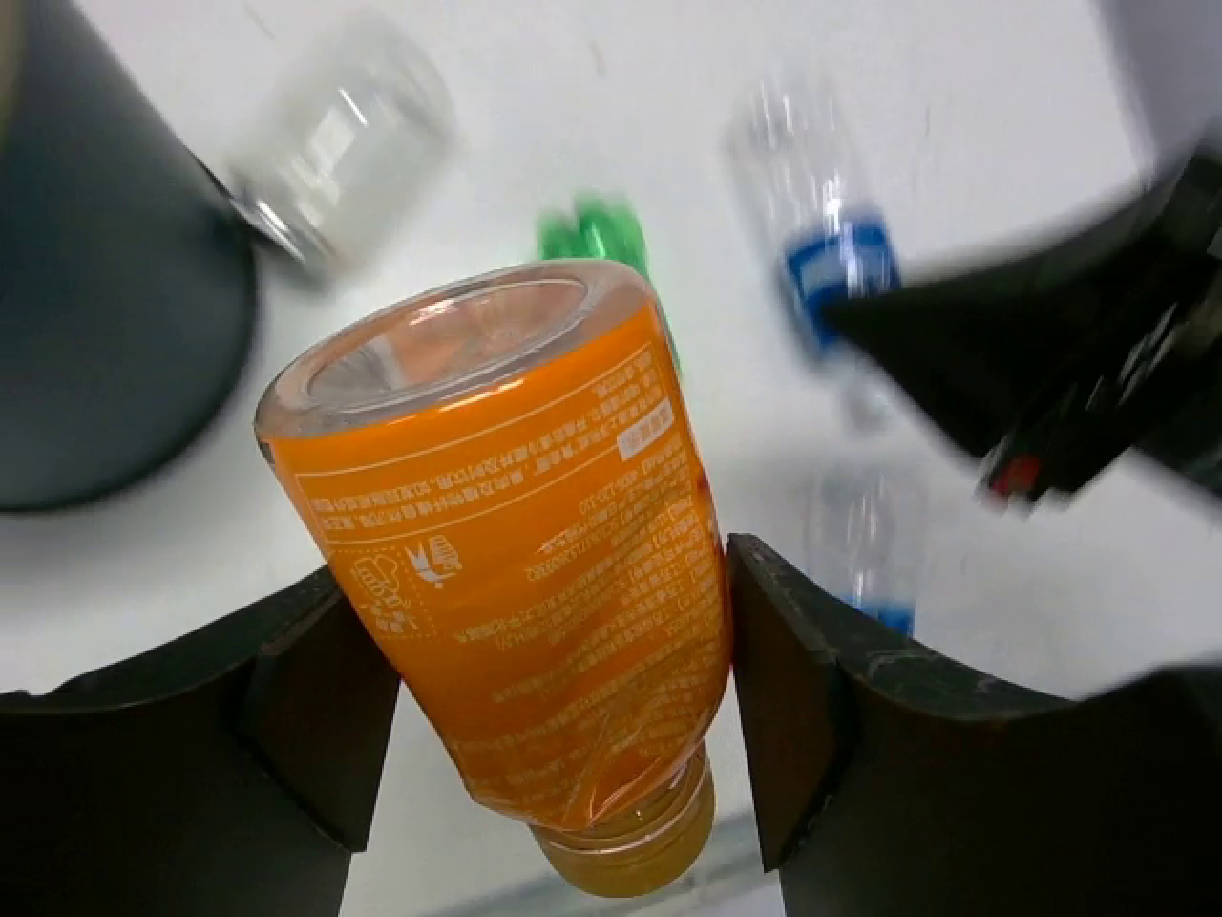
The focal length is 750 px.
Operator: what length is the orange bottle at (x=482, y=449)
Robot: 4.5 inches
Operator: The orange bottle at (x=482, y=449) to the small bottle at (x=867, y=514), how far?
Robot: 17.0 inches
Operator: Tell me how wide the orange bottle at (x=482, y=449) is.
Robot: 2.1 inches
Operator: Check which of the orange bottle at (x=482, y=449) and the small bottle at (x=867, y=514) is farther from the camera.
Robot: The small bottle
